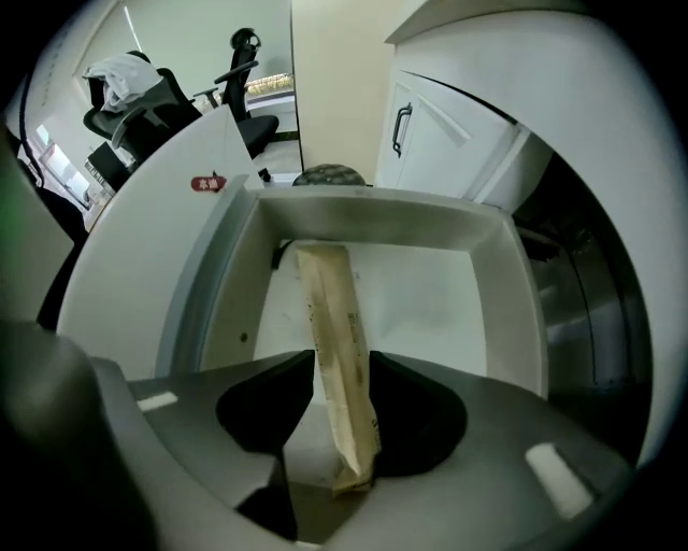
[INFO] the open drawer near column 370, row 221 z distance from camera: 135 mm
[INFO] measured depth of the spot at pixel column 296, row 258: 161 mm
[INFO] measured depth of the spot at pixel column 220, row 292: 94 mm
[INFO] the open drawer near column 370, row 221–the spot at pixel column 271, row 155 distance: 1733 mm
